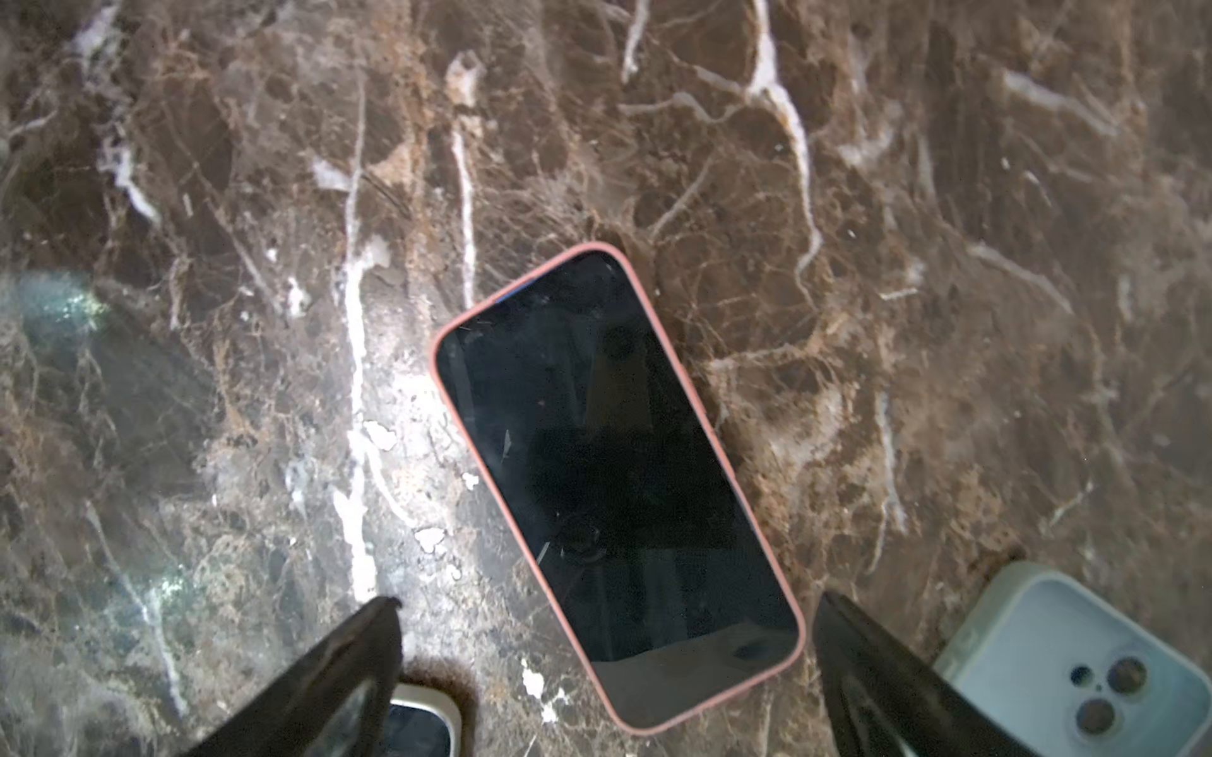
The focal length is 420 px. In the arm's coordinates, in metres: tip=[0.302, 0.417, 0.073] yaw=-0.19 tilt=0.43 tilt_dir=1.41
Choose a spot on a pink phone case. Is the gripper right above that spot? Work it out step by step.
Pink phone case: at (692, 395)
Where the gripper would land: (603, 526)
Offset right in the picture ≈ 0.030 m
Offset up in the picture ≈ 0.042 m
Picture right, in the arm's axes = (cos(yaw), sin(yaw)) = (cos(-0.19), sin(-0.19)) = (0.982, -0.189)
Picture up, in the arm's axes = (-sin(yaw), cos(yaw)) = (0.189, 0.982)
Move = offset right * picture right + offset up * picture up = 0.030 * (0.982, -0.189) + 0.042 * (0.189, 0.982) = (0.037, 0.036) m
Target = tip + move = (0.302, 0.417) + (0.037, 0.036) = (0.339, 0.453) m
Length of the move = sqrt(0.037^2 + 0.036^2) = 0.052 m
Lined up (within 0.02 m)? 0.052 >= 0.02, so no
